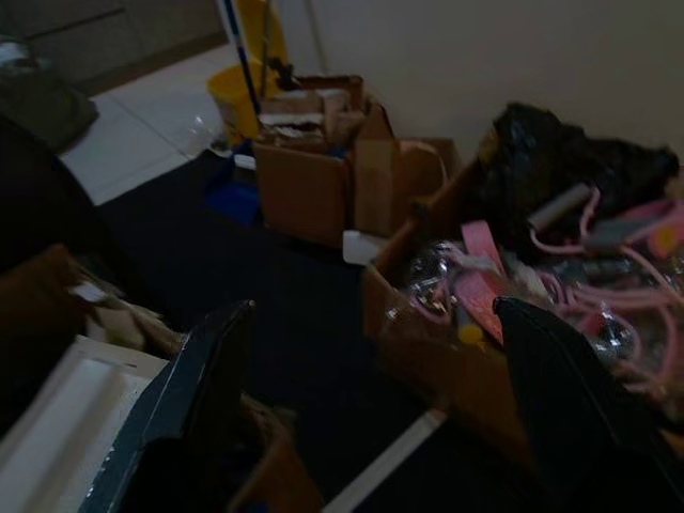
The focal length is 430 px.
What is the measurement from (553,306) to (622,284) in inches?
3.46

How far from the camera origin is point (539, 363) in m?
0.088

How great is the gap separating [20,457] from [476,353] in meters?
0.465

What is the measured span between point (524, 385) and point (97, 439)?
1.026 ft

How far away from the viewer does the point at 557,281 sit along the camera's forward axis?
59.6cm

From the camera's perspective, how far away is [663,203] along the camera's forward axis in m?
0.587

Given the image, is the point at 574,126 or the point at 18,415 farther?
the point at 574,126

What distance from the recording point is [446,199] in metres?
0.755

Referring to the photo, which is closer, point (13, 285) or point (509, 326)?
point (509, 326)

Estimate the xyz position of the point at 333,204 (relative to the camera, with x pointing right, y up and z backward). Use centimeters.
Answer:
(-2.1, 10.7, -101.4)

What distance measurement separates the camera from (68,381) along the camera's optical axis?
321mm

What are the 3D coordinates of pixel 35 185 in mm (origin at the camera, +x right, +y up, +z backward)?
(-298, 63, -419)

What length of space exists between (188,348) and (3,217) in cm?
44.6

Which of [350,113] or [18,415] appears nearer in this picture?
[18,415]

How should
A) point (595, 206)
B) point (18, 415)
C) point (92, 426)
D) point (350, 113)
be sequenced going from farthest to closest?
1. point (350, 113)
2. point (595, 206)
3. point (18, 415)
4. point (92, 426)

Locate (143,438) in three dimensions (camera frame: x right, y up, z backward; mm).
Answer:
(-31, -29, -67)

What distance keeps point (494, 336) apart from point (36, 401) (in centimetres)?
46.0

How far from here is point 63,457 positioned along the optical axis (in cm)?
29.2

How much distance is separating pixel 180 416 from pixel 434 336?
536 millimetres

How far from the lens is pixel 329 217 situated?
1.042m

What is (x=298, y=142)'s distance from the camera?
991 millimetres

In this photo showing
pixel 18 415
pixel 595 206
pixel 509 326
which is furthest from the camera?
pixel 595 206

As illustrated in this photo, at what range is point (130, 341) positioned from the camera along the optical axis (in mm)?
345
